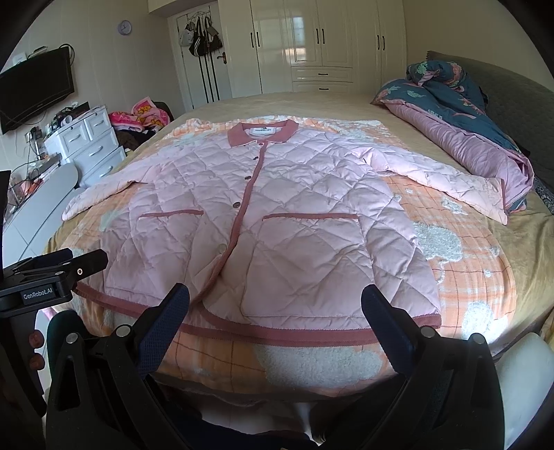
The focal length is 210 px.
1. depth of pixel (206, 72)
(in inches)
Around 100.0 inches.
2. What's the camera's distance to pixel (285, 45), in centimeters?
189.1 centimeters, roughly.
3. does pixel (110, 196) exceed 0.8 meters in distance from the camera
No.
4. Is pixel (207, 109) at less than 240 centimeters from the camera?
Yes.
